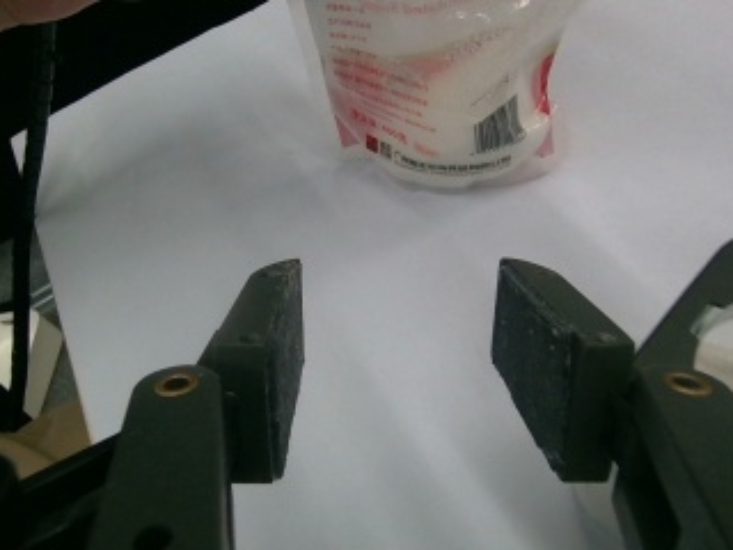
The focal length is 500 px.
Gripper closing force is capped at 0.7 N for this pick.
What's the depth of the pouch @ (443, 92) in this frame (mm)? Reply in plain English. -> It's 201 mm away.
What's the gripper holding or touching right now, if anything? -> Nothing, the jaws are open with empty space between them.
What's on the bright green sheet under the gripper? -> The sheet is white, not green; a plastic package is on it.
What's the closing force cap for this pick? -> The closing force is capped at 0.7 N.
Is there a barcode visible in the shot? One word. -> Yes
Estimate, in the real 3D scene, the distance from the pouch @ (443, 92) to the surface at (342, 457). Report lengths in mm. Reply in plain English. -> The distance is about 152 mm.
